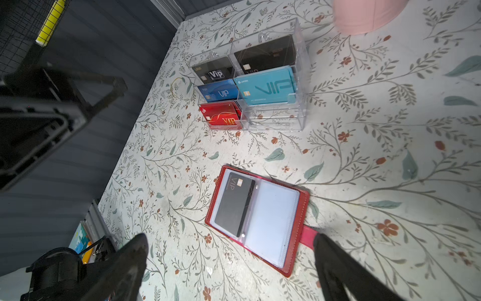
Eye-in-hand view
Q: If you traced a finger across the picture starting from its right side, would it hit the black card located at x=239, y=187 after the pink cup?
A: yes
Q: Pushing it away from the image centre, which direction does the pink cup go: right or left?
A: right
